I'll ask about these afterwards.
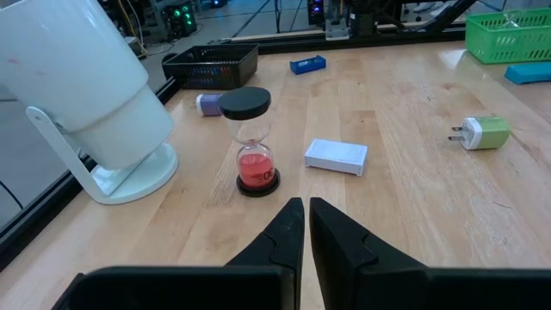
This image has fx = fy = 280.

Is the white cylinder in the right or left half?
left
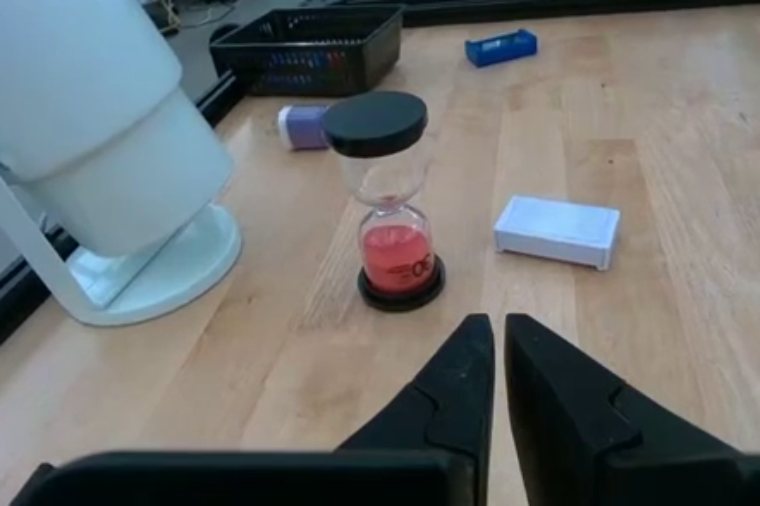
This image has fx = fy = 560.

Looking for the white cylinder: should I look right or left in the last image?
left
